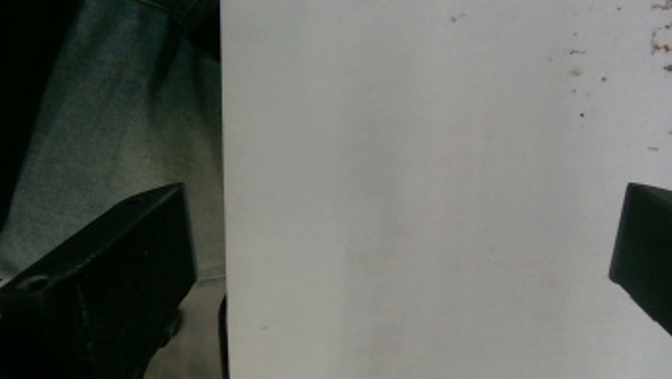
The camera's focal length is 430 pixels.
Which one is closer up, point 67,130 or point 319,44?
Point 319,44
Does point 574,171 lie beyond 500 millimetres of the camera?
No
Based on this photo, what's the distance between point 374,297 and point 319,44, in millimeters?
134 millimetres
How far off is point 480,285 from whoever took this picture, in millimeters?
220 millimetres
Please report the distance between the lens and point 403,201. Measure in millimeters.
220 millimetres
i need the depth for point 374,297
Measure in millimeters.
225 millimetres
